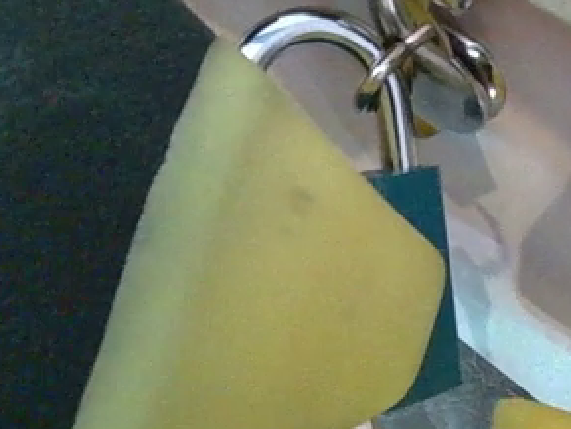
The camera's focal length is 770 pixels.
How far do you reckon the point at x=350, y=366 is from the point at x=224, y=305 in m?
0.016
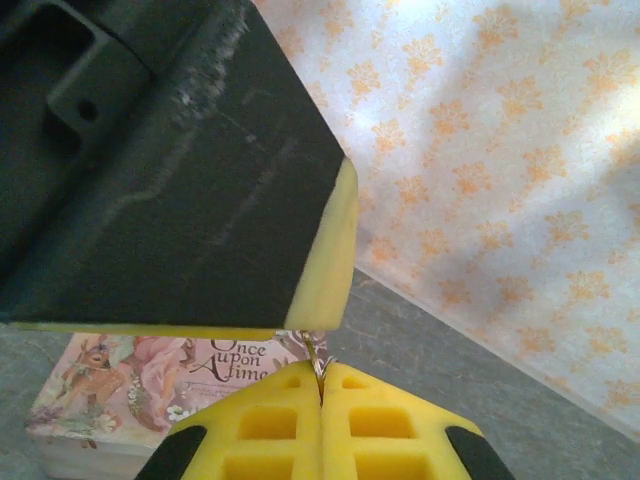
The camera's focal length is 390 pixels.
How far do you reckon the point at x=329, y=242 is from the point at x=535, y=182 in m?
0.552
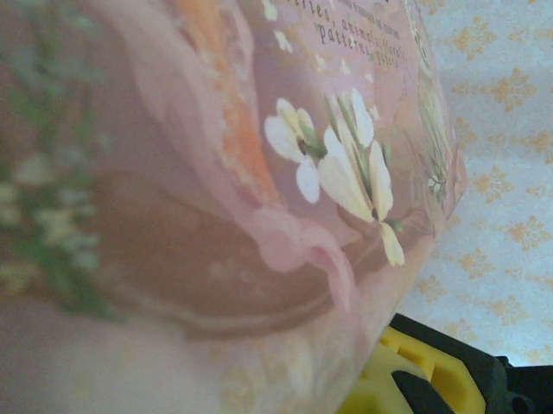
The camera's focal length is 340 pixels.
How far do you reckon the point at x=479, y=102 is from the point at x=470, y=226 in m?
0.202
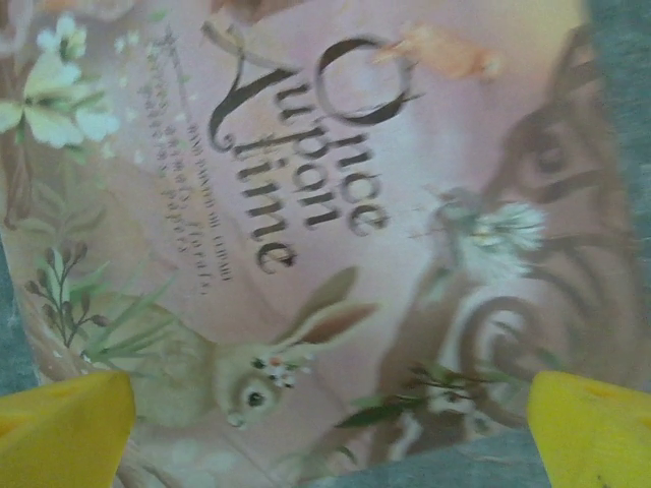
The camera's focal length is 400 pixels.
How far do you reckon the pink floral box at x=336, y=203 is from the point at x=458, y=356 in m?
0.057
